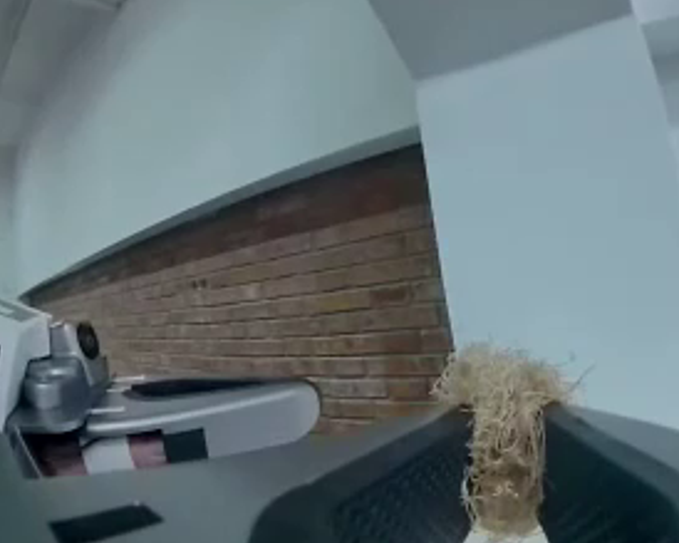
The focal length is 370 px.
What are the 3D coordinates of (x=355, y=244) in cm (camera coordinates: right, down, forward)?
(3.8, -6.7, 96.4)

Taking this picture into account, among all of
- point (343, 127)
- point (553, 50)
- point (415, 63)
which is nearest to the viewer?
point (553, 50)

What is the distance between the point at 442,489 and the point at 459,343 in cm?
54.9

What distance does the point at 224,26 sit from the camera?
1.111 metres

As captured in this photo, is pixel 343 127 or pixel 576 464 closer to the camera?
pixel 576 464

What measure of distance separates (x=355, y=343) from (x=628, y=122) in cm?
80.5

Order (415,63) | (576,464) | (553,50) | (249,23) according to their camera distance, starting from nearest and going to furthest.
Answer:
(576,464) → (553,50) → (415,63) → (249,23)

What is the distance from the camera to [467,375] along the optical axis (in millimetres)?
105

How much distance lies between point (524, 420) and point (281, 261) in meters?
1.074

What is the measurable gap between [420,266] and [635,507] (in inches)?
31.85

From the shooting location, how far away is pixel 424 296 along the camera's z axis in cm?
85.1

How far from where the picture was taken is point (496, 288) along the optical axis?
0.550 m

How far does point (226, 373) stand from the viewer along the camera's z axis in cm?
137.2

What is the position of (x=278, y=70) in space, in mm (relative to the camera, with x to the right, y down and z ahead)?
(-183, -494, 928)

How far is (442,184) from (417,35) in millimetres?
256

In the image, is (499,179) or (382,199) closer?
(499,179)

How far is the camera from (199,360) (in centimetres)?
148.2

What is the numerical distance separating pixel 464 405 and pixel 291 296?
104.2cm

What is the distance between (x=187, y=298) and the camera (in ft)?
4.916

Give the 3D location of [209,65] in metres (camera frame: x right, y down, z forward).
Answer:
(-0.447, -0.611, 1.147)

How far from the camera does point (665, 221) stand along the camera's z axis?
363mm

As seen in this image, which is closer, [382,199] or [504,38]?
[504,38]

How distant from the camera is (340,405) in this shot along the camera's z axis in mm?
1051
